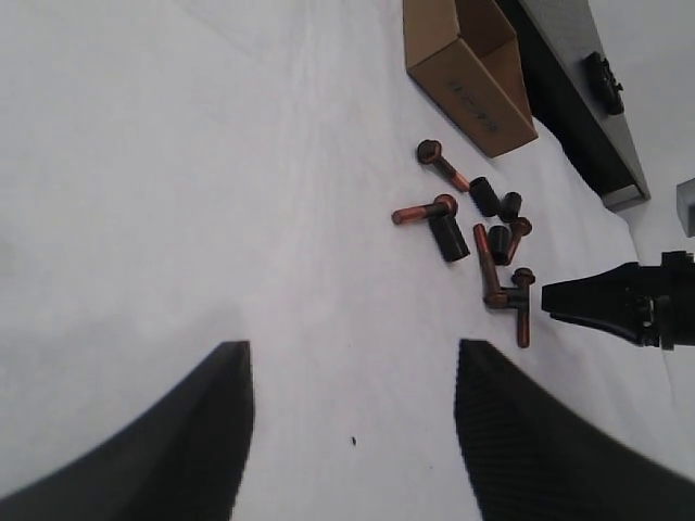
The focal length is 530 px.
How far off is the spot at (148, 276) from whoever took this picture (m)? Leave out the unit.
0.210

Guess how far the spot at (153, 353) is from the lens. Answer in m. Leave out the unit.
0.201

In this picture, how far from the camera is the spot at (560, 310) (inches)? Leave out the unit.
17.1

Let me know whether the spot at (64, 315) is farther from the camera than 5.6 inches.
yes

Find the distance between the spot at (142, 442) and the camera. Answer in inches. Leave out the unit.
3.0

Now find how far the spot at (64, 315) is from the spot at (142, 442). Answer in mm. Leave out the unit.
123

